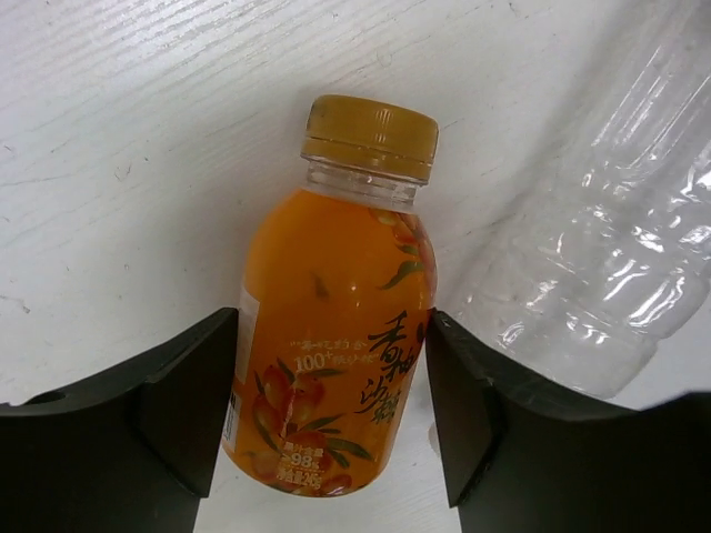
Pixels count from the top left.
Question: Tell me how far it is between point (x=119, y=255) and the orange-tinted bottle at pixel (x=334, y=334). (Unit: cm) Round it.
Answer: 10 cm

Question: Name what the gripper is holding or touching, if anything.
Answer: An orange juice-style bottle

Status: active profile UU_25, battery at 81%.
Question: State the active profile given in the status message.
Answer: The active profile is UU_25.

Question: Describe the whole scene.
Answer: Two black gripper fingers are on either side of an orange bottle with a golden-yellow cap, Chinese writing and pictures of orange berries and green leaves. A clear, empty-looking plastic bottle lies to the right. Both are on a whitish surface with a faint grain.

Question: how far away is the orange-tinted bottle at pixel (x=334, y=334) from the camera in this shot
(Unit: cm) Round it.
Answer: 11 cm

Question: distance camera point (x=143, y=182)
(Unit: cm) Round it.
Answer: 15 cm

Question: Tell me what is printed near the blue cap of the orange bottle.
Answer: The orange bottle's cap is golden-yellow, not blue, and orange berries with green leaves are printed on the label just below it.

